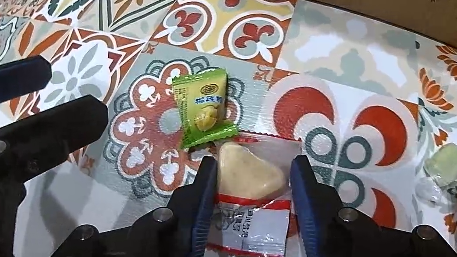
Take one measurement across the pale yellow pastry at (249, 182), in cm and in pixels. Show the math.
Real size ≈ 2.0 cm
Endpoints: (247, 198), (254, 155)
Apparent size = √((254 − 247)² + (198 − 155)²) = 44 px
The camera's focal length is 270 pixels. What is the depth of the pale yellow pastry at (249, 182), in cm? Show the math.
Depth = focal length × real size / apparent size = 270 × 2.0 / 44 = 12.3 cm
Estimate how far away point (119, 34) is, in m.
0.185
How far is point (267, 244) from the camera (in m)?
0.104
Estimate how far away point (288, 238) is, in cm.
11.2
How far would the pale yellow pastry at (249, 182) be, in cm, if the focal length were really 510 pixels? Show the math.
Depth = focal length × real size / apparent size = 510 × 2.0 / 44 = 23.2 cm
